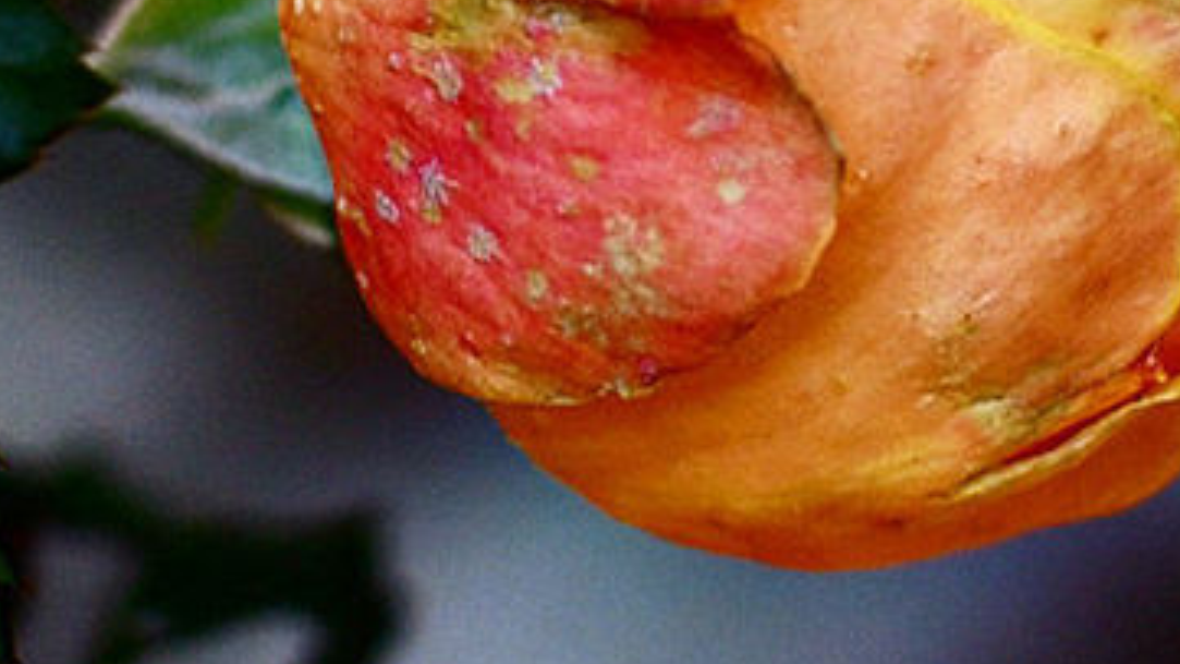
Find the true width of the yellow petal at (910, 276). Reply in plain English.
The width of the yellow petal at (910, 276) is 2.6 centimeters.
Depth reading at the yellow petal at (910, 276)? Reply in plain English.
The distance from the camera to the yellow petal at (910, 276) is 17.5 centimeters.
